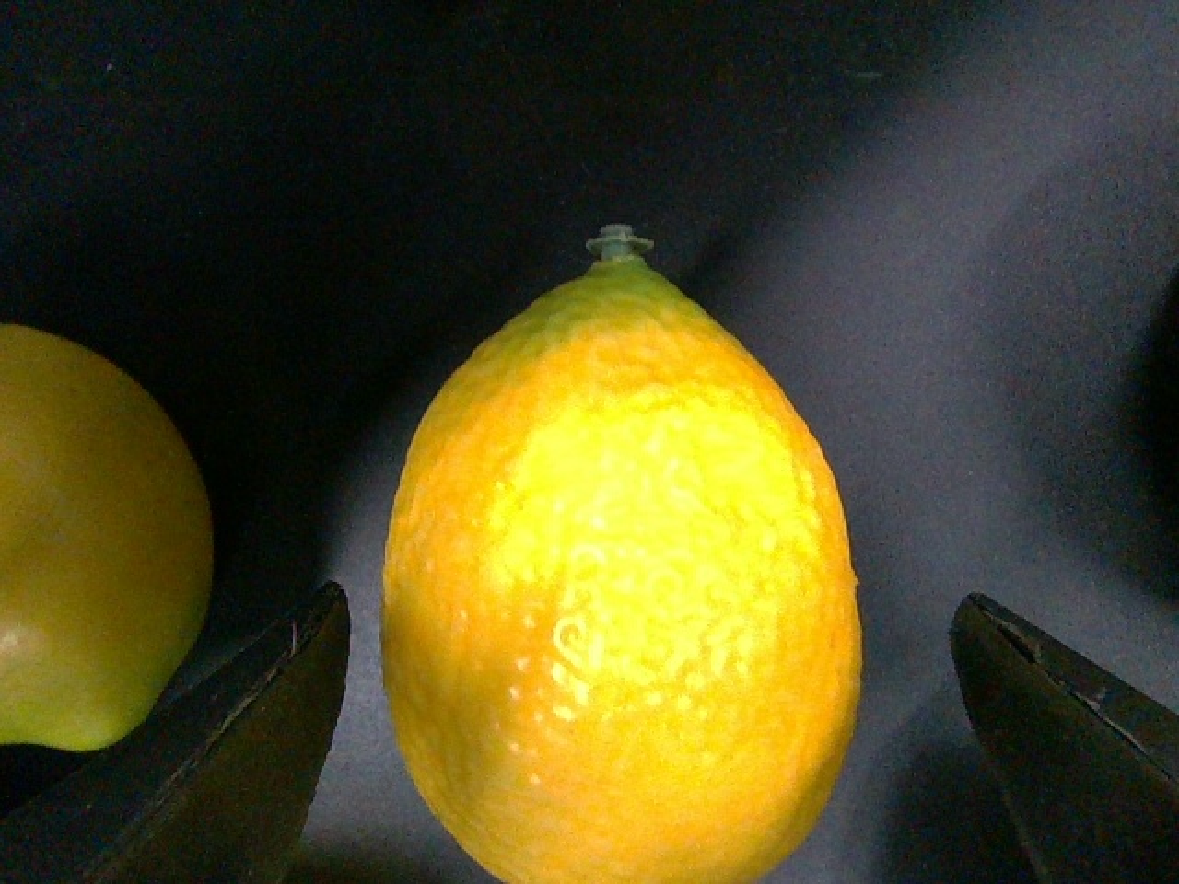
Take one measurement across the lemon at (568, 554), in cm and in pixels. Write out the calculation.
Real size ≈ 5.4 cm
Endpoints: (385, 554), (850, 554)
Apparent size = 850 − 385 = 465 px
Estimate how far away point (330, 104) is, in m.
0.141
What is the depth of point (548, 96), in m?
0.137
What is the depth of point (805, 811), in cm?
8.1
